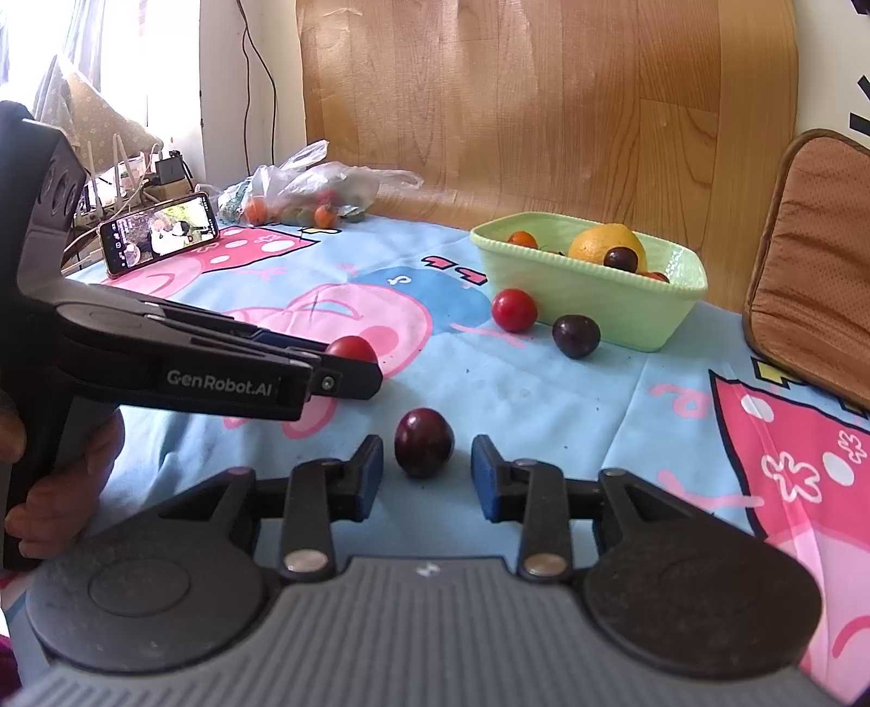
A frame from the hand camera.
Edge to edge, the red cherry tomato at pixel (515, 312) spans 29 millimeters.
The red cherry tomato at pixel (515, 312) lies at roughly 248 millimeters from the camera.
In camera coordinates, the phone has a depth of 409 millimeters.
